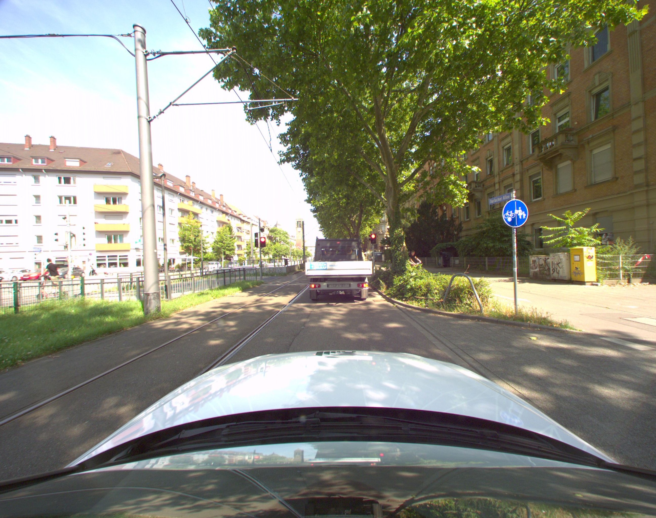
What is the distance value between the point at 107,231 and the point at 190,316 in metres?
42.9

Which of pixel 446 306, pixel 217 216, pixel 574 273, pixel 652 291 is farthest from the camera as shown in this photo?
pixel 217 216

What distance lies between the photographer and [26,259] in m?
35.1

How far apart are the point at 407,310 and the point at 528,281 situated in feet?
24.0

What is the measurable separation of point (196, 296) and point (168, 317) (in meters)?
2.88

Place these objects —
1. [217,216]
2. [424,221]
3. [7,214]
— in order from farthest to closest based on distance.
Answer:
[217,216] > [7,214] > [424,221]

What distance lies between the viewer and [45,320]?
5949 millimetres

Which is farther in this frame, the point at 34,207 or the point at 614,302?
the point at 34,207

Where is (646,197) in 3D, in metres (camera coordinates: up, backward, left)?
(2.88, -11.86, -15.14)

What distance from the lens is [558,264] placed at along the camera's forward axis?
31.3 feet

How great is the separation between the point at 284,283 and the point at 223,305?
666 centimetres

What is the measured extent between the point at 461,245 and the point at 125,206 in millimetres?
45452

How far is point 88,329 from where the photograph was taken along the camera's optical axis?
206 inches

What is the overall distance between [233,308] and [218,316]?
1152mm

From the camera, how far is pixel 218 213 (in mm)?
67043

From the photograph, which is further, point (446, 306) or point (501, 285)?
point (501, 285)

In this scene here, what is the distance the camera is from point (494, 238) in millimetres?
14551

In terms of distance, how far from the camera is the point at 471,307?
6.05 m

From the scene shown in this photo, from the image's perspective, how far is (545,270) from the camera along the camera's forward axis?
10.4 metres

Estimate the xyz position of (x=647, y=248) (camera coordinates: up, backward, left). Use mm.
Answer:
(438, -11882, -15237)

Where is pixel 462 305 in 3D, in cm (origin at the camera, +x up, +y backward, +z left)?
(-118, -617, -326)

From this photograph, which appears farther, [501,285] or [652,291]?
[501,285]

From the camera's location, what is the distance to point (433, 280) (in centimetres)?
811
